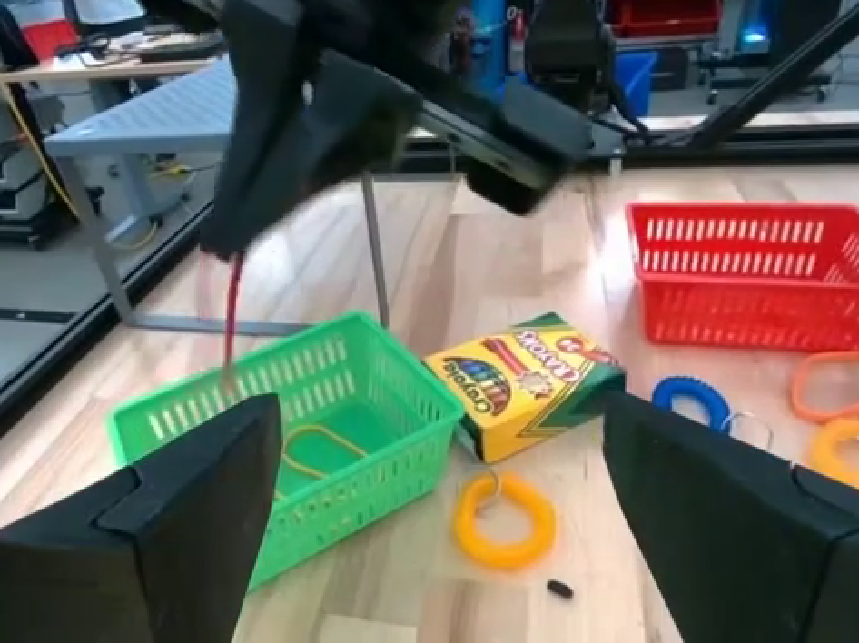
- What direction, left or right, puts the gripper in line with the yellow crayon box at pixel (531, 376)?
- right
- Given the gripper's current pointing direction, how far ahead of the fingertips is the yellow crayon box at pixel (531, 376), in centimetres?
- 20.9 centimetres
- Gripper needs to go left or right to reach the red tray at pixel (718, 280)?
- right
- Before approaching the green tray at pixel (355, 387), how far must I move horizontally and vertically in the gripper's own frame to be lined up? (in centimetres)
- 3.5 centimetres to the left; 10.9 centimetres down
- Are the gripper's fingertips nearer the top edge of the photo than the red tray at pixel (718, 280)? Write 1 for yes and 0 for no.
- 0
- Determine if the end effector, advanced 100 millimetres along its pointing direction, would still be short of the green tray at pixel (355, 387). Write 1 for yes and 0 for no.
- 1
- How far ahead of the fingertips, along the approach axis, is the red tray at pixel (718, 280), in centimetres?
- 23.9 centimetres
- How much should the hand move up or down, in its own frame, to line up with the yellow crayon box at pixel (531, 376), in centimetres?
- 8.9 centimetres down
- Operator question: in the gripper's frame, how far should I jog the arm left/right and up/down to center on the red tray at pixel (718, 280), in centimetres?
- 18.2 centimetres to the right; 4.0 centimetres down
